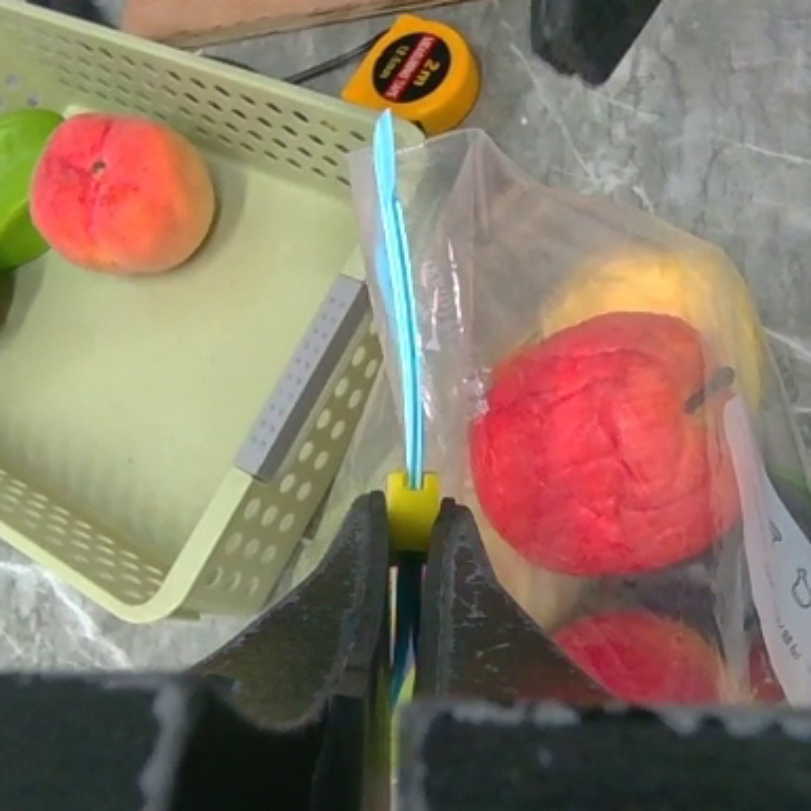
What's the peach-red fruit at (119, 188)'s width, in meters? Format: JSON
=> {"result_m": 0.080}
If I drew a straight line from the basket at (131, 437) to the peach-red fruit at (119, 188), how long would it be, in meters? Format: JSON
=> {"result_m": 0.116}
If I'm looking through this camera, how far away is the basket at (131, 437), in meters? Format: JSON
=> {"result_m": 0.436}
